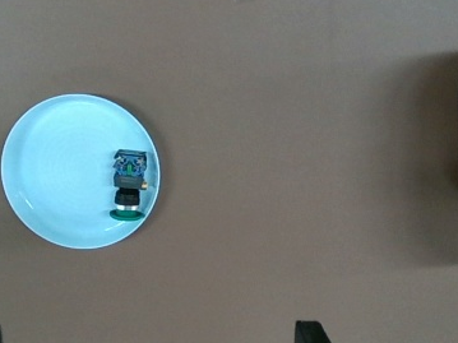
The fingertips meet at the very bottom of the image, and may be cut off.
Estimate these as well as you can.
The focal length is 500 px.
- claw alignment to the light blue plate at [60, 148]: Left: 13.3 centimetres, then up: 2.1 centimetres.
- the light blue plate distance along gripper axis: 41.5 centimetres.
